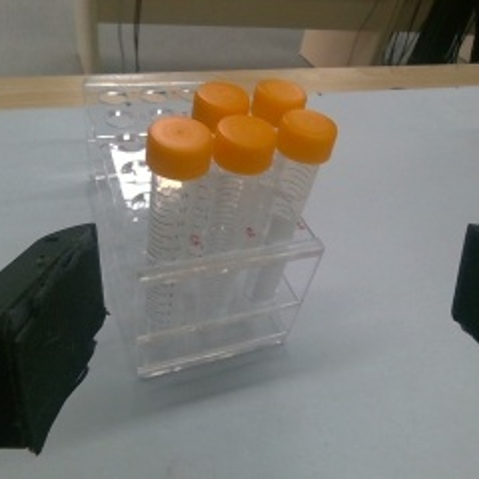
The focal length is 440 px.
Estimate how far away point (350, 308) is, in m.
0.254
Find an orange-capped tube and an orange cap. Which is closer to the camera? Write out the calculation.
Orange-capped tube: pixel (278, 94), depth ≈ 16.6 cm
Orange cap: pixel (178, 148), depth ≈ 13.2 cm
Compare the depths: 13.2 < 16.6
Closer to the camera: orange cap
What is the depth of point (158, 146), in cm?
13.3
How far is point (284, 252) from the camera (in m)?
0.177
